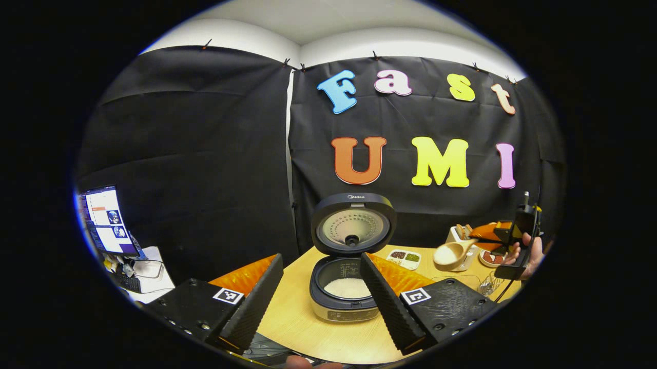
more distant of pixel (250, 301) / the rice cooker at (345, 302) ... the rice cooker at (345, 302)
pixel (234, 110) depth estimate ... 25.7 in
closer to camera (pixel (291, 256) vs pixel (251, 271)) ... pixel (251, 271)
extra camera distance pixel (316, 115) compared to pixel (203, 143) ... 15.3 in
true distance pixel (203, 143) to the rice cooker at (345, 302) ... 32.9 in
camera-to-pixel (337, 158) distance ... 36.7 in
